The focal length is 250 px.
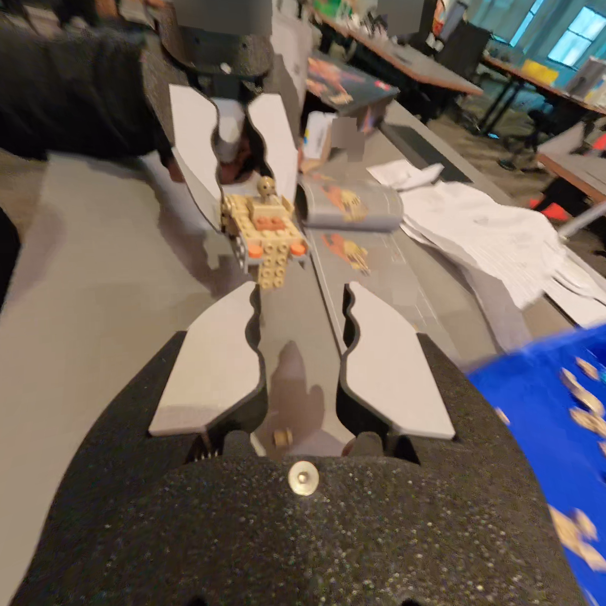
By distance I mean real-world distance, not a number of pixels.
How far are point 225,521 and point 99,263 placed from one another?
0.253 metres

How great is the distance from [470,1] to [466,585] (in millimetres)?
7688

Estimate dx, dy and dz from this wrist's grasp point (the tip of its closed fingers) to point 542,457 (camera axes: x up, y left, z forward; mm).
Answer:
(-137, -198, 66)

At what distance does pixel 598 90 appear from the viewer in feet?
9.040

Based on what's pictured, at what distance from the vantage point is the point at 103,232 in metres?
0.242

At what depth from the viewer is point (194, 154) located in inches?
6.15

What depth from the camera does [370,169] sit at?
44.9cm

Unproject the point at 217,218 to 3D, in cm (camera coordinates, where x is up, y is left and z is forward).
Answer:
(5.3, 5.4, 16.0)

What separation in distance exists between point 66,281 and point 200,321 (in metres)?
0.189

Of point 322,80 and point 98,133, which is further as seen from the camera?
point 322,80

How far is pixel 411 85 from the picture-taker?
6.755 feet

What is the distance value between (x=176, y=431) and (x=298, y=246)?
10.3 centimetres

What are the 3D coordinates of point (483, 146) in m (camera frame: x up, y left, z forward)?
(2.248, -2.598, 3.655)

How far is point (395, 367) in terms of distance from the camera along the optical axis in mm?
79

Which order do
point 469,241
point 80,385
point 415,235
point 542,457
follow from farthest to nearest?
point 415,235 → point 469,241 → point 542,457 → point 80,385

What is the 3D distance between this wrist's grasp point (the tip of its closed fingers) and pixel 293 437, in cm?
11.0

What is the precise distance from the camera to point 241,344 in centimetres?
8.6

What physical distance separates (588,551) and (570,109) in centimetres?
468.8

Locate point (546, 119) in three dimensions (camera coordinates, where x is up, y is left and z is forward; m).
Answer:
(2.304, -3.055, 3.185)

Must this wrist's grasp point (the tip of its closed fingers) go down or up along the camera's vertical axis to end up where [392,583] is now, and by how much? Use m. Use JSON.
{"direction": "down", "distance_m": 0.052}

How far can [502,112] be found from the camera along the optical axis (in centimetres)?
367.9

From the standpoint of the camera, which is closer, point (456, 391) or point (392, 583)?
point (392, 583)

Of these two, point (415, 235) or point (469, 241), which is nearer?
point (469, 241)

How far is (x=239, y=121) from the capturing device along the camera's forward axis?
194 millimetres

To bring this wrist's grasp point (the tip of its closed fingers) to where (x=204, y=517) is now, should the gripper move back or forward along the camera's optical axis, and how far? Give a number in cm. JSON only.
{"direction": "back", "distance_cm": 10.0}

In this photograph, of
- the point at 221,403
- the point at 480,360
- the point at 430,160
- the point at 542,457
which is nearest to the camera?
the point at 221,403

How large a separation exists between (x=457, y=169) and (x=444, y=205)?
0.842ft
